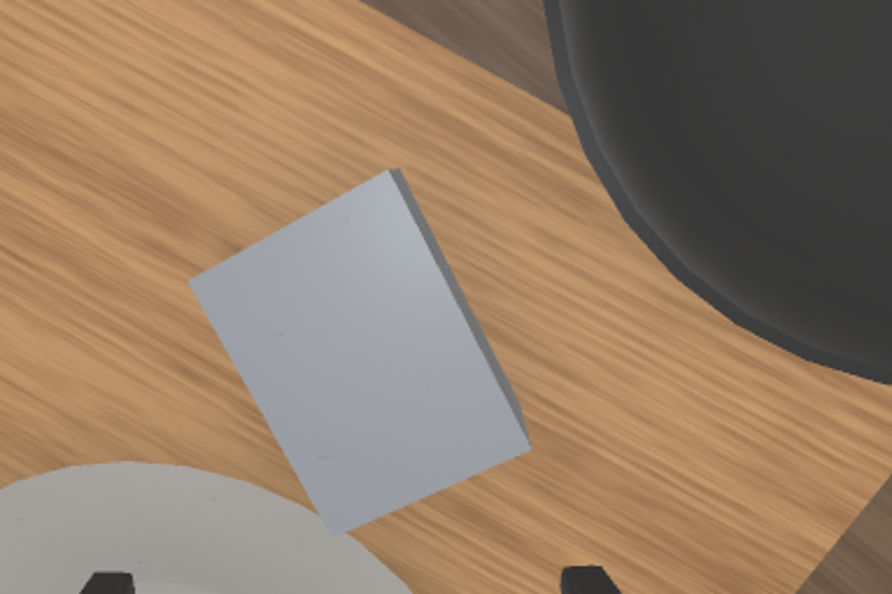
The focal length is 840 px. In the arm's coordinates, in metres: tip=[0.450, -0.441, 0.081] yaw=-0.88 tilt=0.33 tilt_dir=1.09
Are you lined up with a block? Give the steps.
Block: at (364, 355)
Where the gripper would land: (391, 408)
Offset right in the image ≈ -0.006 m
Offset up in the image ≈ 0.013 m
Image right, in the arm's axes = (cos(yaw), sin(yaw)) = (cos(-0.88), sin(-0.88)) = (0.637, -0.771)
Image up, in the arm's axes = (-sin(yaw), cos(yaw)) = (0.771, 0.637)
Move = offset right · image right + offset up · image up = -0.006 · (0.637, -0.771) + 0.013 · (0.771, 0.637) = (0.006, 0.013) m
Goal = tip + move = (0.450, -0.441) + (0.006, 0.013) = (0.456, -0.428) m
Distance to move = √(0.006² + 0.013²) = 0.014 m
Lined up (within 0.02 m)? 0.014 < 0.02, so yes
